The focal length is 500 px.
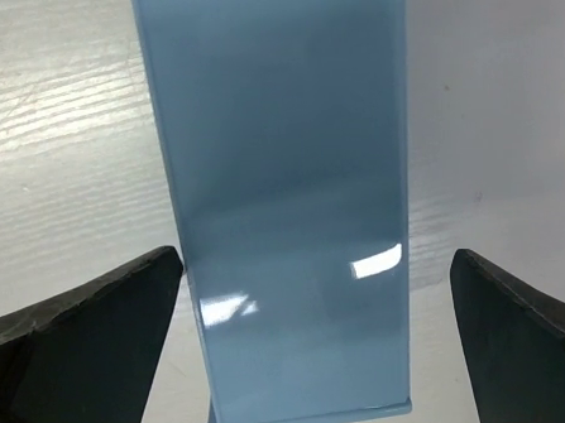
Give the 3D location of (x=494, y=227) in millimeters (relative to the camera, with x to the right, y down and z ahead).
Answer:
(106, 8, 240)

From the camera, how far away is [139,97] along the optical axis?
0.687 ft

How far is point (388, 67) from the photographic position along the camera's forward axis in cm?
13.3

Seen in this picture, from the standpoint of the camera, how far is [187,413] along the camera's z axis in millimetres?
275

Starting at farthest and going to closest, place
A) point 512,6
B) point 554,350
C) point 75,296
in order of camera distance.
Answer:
point 512,6 > point 75,296 > point 554,350

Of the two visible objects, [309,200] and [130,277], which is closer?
[130,277]

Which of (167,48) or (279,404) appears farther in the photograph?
(279,404)

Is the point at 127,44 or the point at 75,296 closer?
the point at 75,296

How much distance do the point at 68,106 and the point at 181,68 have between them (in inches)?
3.90

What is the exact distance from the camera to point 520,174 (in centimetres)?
22.9

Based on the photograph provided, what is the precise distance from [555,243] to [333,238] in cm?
15.6

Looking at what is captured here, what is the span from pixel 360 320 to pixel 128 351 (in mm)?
77

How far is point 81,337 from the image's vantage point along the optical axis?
0.323 feet

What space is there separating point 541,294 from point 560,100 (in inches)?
6.02

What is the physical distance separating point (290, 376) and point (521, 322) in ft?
0.330

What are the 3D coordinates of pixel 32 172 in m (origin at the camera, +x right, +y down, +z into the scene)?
(-0.105, -0.017, 0.220)

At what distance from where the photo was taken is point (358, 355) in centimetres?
17.1

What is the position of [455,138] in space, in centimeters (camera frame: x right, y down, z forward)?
(8.0, -3.4, 22.1)

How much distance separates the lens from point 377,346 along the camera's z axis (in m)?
0.170

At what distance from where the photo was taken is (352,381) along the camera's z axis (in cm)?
17.7

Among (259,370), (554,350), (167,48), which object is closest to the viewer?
(554,350)

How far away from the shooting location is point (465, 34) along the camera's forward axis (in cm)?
20.3

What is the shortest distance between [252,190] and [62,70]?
110mm
